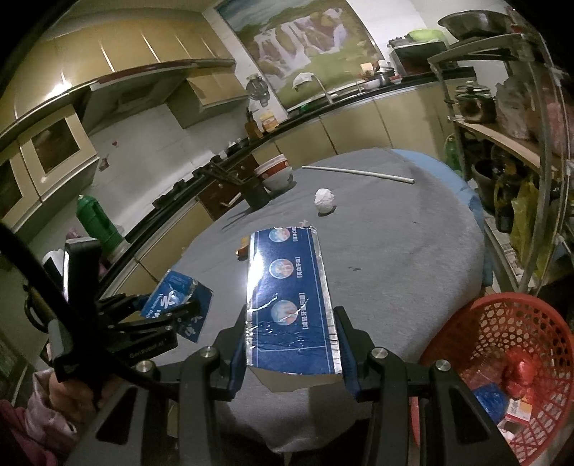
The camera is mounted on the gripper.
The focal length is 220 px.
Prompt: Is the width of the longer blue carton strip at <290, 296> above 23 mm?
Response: yes

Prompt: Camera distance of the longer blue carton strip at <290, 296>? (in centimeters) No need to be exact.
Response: 11 cm

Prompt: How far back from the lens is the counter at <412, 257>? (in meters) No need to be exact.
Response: 0.26 m

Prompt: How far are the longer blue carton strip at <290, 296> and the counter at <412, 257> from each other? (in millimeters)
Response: 215 mm

